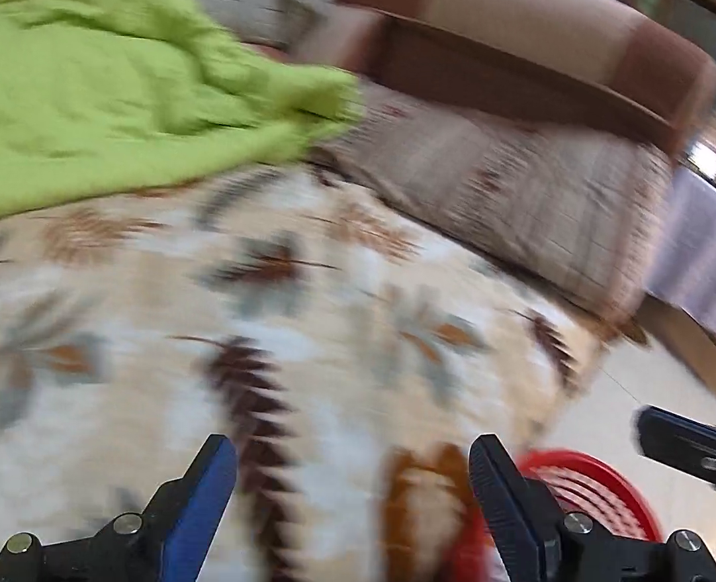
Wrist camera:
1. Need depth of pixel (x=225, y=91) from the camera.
Depth: 60.8 cm.
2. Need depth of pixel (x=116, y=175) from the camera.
Depth: 46.7 cm.
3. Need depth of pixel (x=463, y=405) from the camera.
Depth: 33.1 cm.
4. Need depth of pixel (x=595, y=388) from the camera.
Depth: 112.2 cm.
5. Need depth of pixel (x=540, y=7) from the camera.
Depth: 58.5 cm.
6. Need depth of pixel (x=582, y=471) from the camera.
Depth: 29.9 cm.
